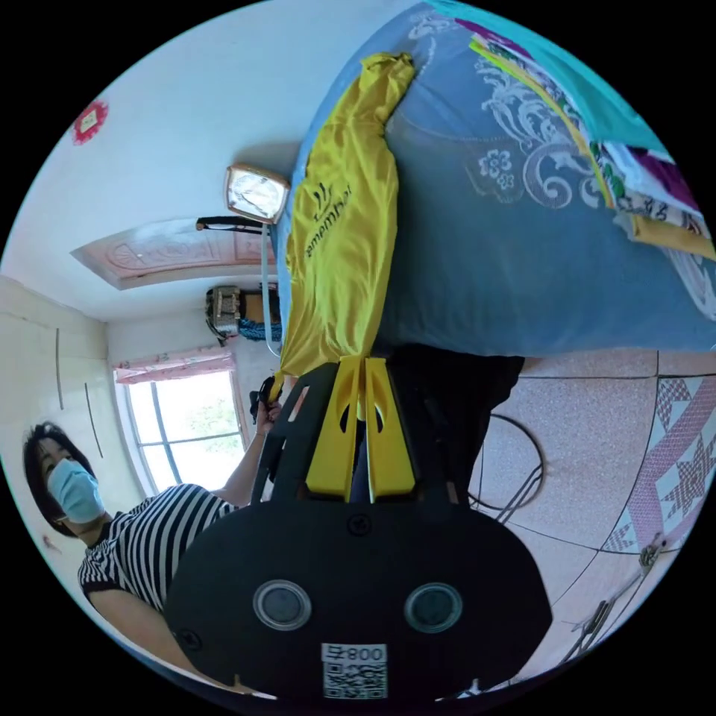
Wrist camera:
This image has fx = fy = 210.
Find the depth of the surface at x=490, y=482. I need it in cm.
89.3 cm
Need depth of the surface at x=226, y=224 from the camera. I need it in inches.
49.7 in
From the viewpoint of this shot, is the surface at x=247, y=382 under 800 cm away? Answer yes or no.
yes
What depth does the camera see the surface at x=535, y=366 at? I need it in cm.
66.5 cm
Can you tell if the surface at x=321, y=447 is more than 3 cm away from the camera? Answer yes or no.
yes
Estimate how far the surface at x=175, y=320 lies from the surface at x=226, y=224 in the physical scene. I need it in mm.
2717 mm
